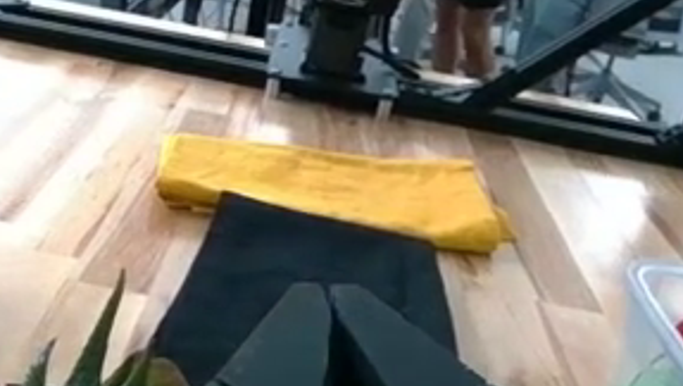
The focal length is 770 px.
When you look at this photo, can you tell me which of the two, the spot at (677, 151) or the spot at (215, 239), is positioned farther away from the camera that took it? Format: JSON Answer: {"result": "spot at (677, 151)"}
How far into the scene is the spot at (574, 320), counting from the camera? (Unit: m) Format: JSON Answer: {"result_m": 0.471}
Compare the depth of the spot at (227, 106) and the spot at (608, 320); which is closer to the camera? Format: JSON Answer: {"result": "spot at (608, 320)"}
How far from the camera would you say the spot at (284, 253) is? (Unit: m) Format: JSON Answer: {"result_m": 0.447}
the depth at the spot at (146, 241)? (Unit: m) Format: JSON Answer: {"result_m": 0.447}
